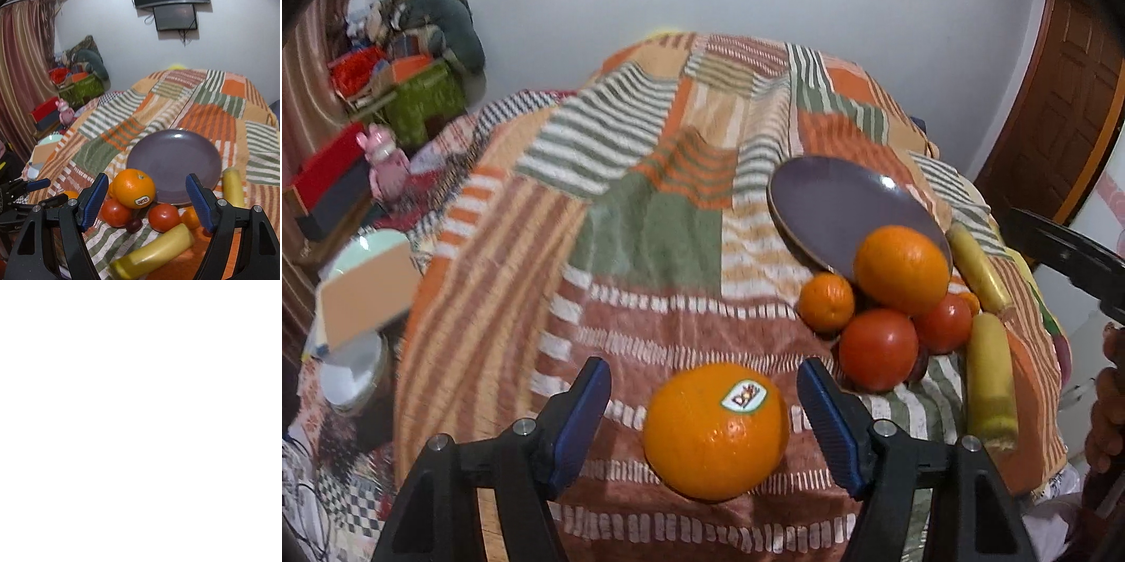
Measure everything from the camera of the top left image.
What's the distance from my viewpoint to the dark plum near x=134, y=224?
It's roughly 0.167 m from the lens.

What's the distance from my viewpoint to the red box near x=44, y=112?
It's roughly 0.832 m from the lens.

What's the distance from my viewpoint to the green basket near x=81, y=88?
It's roughly 1.329 m from the lens.

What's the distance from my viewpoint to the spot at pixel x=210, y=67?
It's roughly 1.062 m from the lens.

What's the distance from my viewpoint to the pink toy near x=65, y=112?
It's roughly 0.886 m from the lens.

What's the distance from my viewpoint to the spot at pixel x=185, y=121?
It's roughly 0.368 m from the lens.

